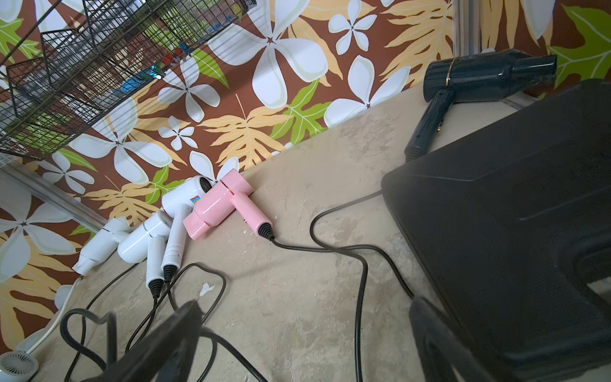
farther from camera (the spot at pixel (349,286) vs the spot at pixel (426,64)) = the spot at pixel (426,64)
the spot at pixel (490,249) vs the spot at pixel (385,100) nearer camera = the spot at pixel (490,249)
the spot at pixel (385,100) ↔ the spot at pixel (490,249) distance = 43.3 centimetres
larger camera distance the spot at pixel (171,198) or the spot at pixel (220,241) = the spot at pixel (171,198)
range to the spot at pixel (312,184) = 42.4 centimetres
